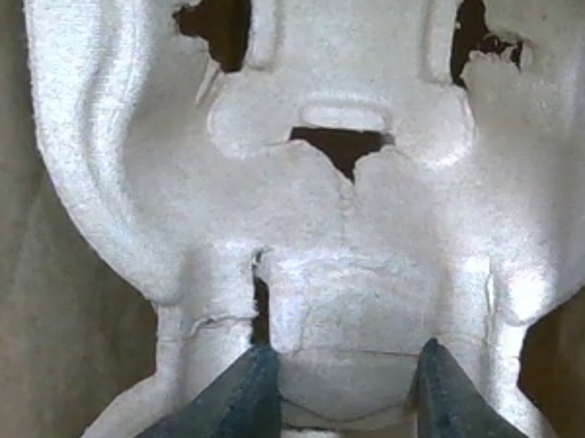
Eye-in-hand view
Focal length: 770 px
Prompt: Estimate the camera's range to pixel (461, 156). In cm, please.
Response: 15 cm

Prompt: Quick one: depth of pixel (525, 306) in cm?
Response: 14 cm

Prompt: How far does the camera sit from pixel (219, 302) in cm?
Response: 14 cm

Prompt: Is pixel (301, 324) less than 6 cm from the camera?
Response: No

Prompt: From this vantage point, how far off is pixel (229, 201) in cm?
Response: 15 cm

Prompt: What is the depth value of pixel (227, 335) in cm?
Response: 14 cm

